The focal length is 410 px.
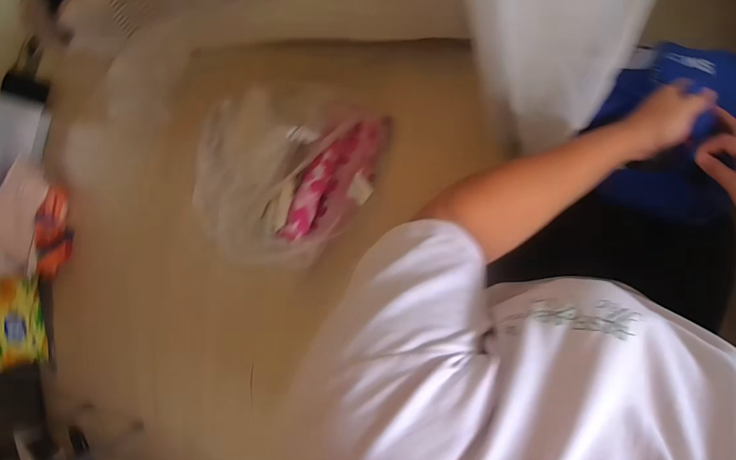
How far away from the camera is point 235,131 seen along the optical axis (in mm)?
803

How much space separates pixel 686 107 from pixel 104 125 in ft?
5.154

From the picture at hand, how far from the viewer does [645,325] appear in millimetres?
209

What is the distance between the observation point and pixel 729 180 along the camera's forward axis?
0.918 feet

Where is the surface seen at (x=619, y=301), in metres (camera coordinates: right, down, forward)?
(0.161, 0.049, 0.223)

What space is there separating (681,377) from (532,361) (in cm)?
10.9

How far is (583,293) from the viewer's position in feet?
0.790

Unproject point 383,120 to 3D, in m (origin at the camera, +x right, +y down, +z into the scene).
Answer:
(0.029, -0.233, 0.842)

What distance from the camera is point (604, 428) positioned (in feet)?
0.537

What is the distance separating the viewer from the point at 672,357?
19.4cm

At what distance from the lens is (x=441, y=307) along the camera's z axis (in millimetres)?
242

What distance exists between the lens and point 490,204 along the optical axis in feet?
1.208

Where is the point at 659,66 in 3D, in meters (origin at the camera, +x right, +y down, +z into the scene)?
(0.383, -0.223, 0.407)

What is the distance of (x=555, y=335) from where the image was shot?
0.211m
